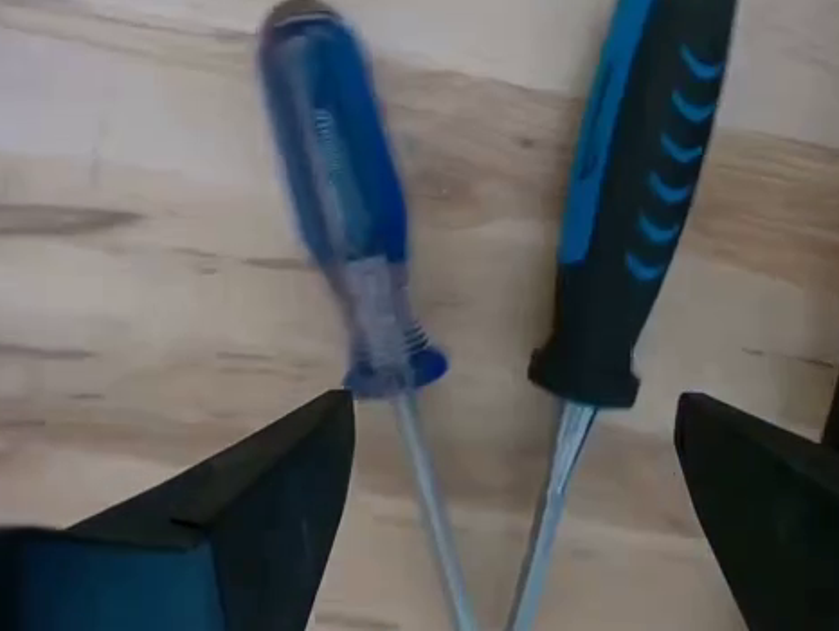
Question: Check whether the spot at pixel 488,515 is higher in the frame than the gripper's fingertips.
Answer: No.

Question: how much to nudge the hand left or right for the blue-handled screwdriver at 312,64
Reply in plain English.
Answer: Looks like 4.9 centimeters to the left.

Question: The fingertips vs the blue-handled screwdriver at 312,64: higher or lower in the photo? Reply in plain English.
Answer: The fingertips are lower in the photo.

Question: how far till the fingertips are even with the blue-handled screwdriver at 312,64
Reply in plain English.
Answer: About 6.6 centimeters, forward only.

